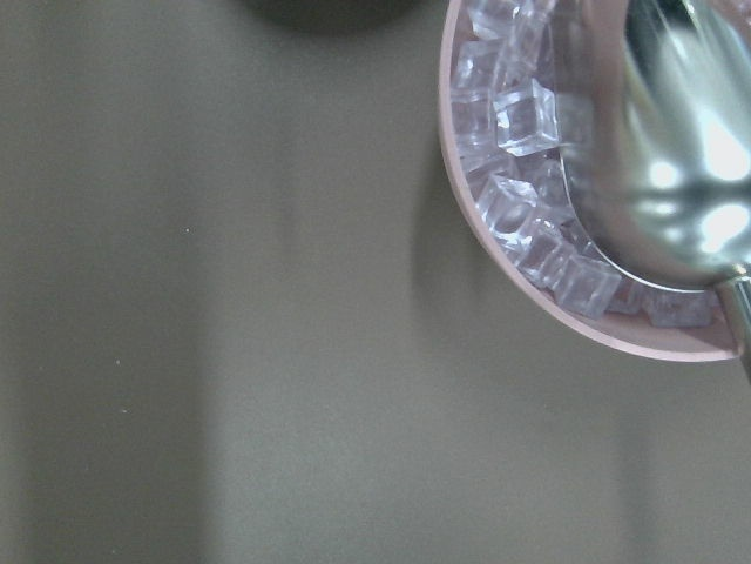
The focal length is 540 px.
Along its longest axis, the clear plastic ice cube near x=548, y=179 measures 1.9 cm.
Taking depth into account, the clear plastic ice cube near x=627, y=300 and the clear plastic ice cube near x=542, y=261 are 4.3 cm apart.
